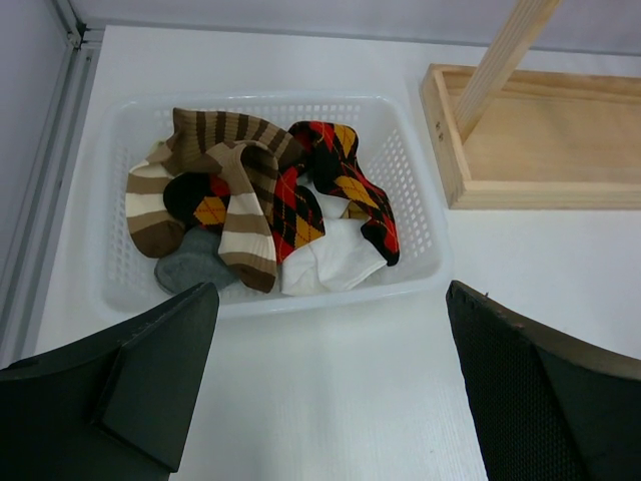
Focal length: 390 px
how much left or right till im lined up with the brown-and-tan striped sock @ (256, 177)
Just about 0.079 meters left.

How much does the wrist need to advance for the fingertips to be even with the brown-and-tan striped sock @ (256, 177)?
0.247 meters along the approach axis.

